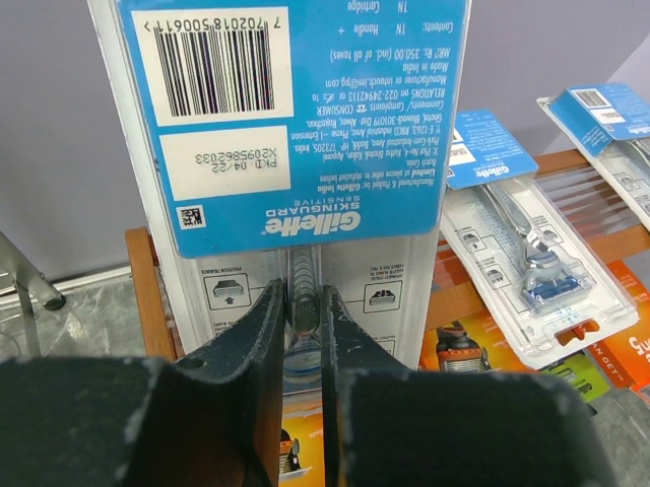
Which is at a greater distance from the camera, the spot at <458, 146> or the spot at <312, 282>? Tell me briefly. The farther one is the spot at <458, 146>.
Which one is less deep in the scene, the spot at <184, 234> or the spot at <456, 329>? Tell me briefly. The spot at <184, 234> is closest.
Next, the distance between the spot at <171, 27> and the spot at <185, 236>. Tell me briefly. 5.5 cm or so.
Range to the spot at <185, 236>? Tell me briefly. Approximately 11.7 cm.
Between the spot at <471, 423> and the spot at <171, 27>, what's closest to the camera? Tell me briefly. The spot at <471, 423> sits closer.
